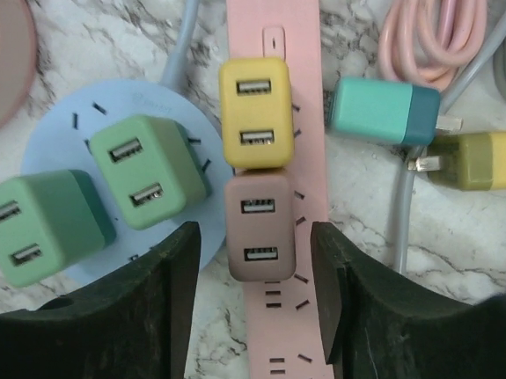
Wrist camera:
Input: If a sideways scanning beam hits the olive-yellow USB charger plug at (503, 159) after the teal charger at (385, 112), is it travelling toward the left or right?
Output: right
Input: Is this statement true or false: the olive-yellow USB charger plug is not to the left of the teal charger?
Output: true
